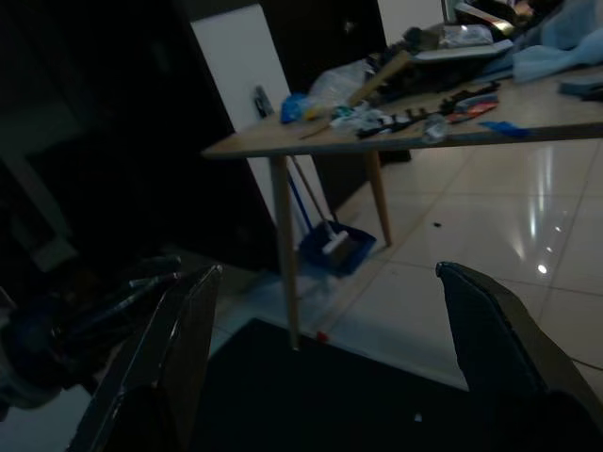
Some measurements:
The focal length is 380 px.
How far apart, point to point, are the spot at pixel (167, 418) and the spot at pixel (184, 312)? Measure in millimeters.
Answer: 20 millimeters
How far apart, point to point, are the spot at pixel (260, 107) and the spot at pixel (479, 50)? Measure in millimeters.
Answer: 874 millimeters
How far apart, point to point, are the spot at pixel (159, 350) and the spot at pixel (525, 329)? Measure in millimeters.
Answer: 70 millimeters
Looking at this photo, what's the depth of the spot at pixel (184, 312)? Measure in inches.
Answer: 3.1 inches
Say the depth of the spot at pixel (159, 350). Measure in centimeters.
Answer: 6.8 centimeters
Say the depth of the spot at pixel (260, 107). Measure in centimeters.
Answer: 140.2 centimeters
